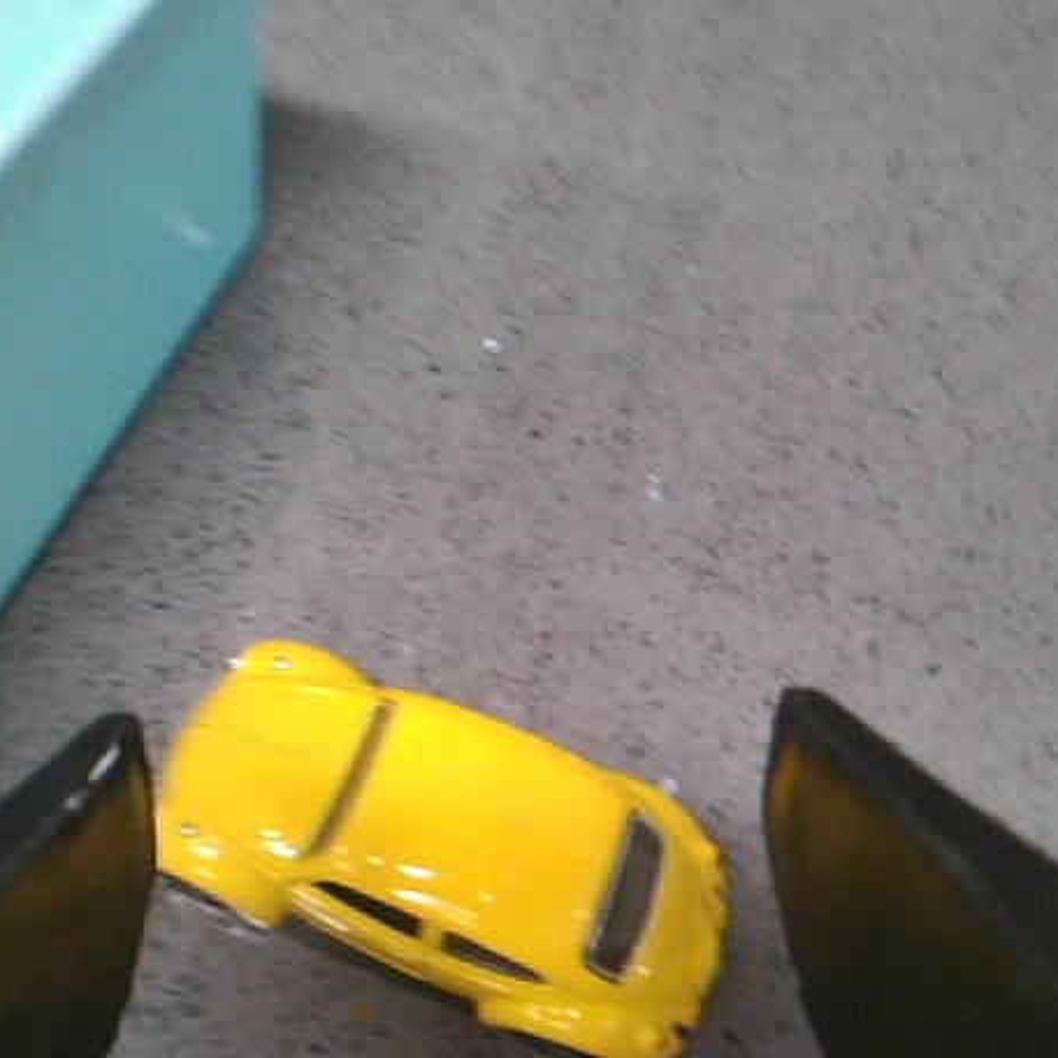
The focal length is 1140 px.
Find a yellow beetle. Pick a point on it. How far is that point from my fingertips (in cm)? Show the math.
Where the fingertips would meet: at (482, 787), depth ≈ 11.7 cm
Yellow beetle: at (534, 882), depth ≈ 18.1 cm
Ahead = object depth − fingertip depth = 18.1 − 11.7 = 6.4 cm
Right of the fingertips ≈ 1.0 cm
Down from the fingertips ≈ 3.3 cm
Straight-line distance = √(ahead² + right² + down²) = √(6.4² + 1.0² + 3.3²) = 7.3 cm
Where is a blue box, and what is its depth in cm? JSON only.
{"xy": [8, 216], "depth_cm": 18.2}
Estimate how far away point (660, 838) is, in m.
0.19
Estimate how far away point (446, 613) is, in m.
0.25
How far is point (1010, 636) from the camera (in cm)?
25.0
